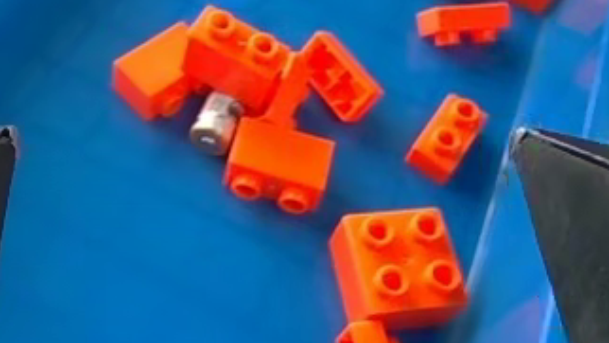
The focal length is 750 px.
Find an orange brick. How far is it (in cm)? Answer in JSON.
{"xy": [439, 150], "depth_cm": 23.6}
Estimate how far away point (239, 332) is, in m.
0.208
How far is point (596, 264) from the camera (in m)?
0.081
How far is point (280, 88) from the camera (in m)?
0.237
